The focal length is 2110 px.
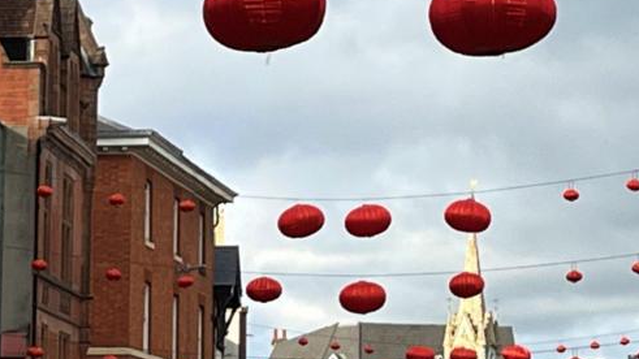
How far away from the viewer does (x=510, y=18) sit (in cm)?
1679

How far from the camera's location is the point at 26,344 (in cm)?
4912

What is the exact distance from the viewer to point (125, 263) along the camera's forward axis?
6237 cm

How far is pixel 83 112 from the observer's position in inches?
2290

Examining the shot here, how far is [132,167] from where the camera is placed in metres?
63.2

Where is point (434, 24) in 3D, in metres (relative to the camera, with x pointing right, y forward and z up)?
(0.93, 17.06, 1.26)

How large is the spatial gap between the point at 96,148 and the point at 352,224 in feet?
103

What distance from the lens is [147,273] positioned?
6382cm

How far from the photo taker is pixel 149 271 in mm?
63946

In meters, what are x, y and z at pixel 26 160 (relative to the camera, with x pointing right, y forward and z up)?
(-6.98, 50.75, 0.46)

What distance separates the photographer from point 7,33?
5325 centimetres

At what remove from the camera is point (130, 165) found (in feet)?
207

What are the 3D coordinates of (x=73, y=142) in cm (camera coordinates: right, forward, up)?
(-628, 5424, 95)

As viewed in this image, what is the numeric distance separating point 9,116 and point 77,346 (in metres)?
7.36
